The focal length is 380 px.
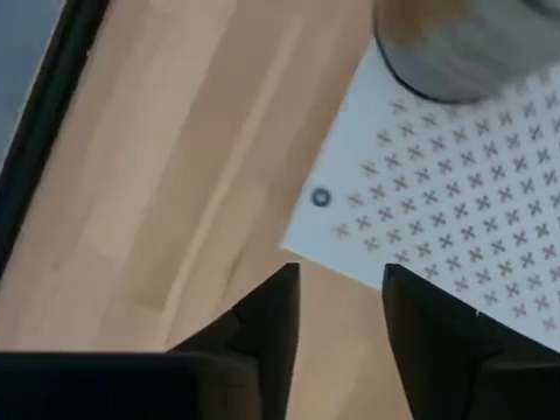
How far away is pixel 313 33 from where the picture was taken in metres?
0.32

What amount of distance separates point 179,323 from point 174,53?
0.24 metres

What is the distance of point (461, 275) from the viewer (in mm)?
175

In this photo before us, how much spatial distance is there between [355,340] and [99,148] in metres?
0.28

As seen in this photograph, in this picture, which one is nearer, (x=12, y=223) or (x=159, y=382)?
(x=159, y=382)

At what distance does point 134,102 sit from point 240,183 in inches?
4.56

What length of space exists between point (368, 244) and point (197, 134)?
20.9cm

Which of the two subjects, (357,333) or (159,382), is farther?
(357,333)

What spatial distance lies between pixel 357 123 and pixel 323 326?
22.1 cm

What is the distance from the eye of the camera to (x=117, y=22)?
33.2cm

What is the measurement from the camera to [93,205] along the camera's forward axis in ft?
1.14

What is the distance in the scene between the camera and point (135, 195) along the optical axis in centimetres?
34.3

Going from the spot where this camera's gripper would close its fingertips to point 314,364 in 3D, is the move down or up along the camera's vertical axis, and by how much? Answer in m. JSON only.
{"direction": "down", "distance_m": 0.121}

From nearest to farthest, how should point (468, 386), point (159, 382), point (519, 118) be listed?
point (159, 382) < point (468, 386) < point (519, 118)

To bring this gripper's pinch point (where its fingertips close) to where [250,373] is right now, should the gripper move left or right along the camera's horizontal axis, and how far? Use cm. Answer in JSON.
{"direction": "left", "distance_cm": 2.2}

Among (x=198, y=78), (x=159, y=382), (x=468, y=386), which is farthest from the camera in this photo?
(x=198, y=78)

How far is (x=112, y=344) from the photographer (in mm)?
355

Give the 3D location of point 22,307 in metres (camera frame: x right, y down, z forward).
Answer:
(-0.235, 0.089, 0.358)

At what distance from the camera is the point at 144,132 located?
338 mm

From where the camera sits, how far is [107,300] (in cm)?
35.2

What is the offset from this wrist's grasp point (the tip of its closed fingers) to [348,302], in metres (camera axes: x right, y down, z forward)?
(0.044, 0.063, 0.227)

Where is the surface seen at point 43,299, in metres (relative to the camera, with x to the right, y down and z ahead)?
(-0.215, 0.082, 0.356)

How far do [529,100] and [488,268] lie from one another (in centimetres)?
8.0

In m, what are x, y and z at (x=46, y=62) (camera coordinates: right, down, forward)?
(-0.194, -0.123, 0.327)

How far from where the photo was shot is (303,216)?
17.9cm

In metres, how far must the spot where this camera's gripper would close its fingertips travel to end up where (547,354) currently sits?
0.06
